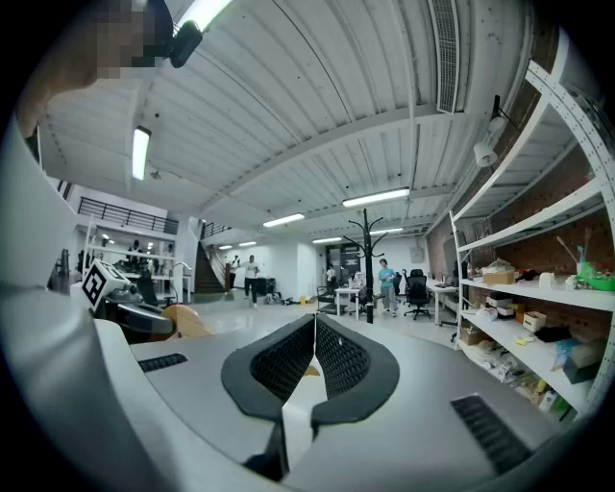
**What's the depth to the coat rack? Use m. It may not be in the frame, in which case answer "none".**
about 1.11 metres

